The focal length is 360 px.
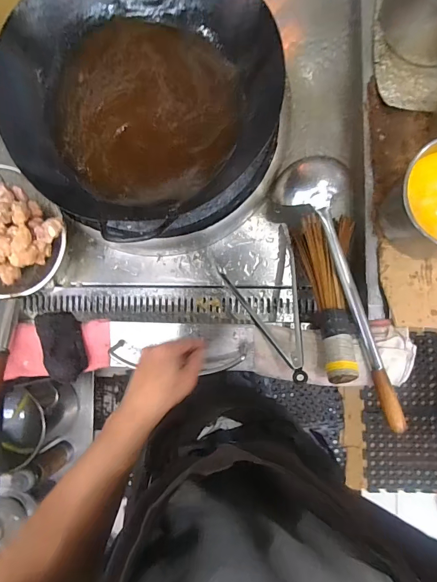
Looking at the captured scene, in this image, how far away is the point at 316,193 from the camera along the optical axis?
648mm

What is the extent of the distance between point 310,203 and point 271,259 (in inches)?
5.22

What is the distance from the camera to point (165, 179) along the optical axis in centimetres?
58.7

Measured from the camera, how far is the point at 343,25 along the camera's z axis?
74.8 cm

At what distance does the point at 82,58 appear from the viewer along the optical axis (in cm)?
61.8

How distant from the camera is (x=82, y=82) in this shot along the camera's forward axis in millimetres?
615

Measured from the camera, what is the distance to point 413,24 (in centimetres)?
62.8

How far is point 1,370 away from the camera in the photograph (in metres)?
0.571

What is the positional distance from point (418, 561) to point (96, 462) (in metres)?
0.291

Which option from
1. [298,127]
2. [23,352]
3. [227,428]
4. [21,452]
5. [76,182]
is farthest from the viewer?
[21,452]

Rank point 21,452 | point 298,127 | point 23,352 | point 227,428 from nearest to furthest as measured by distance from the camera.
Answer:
point 227,428
point 23,352
point 298,127
point 21,452

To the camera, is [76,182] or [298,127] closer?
[76,182]

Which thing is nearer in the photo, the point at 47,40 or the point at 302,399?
the point at 47,40

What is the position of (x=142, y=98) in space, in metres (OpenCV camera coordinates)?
(-0.127, -0.316, 0.614)

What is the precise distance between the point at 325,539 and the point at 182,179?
508 mm

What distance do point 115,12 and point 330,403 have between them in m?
1.281

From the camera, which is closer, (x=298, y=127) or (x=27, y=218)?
(x=27, y=218)

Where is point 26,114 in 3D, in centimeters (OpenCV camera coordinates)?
(-28.1, -25.6, 53.7)

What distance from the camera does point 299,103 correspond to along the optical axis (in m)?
0.743

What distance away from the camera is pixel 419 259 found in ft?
2.133

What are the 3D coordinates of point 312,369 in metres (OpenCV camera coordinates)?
(0.157, 0.134, 0.603)

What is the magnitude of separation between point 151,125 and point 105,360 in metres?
0.403

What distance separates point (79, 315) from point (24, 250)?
0.519 ft
